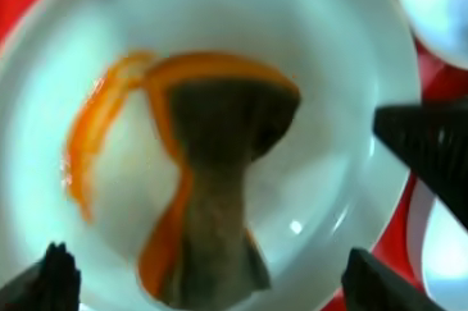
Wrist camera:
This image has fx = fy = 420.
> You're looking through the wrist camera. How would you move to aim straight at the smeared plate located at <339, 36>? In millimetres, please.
right 54 millimetres / up 29 millimetres
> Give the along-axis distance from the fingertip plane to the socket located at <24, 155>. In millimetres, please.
I can't find the socket in this picture.
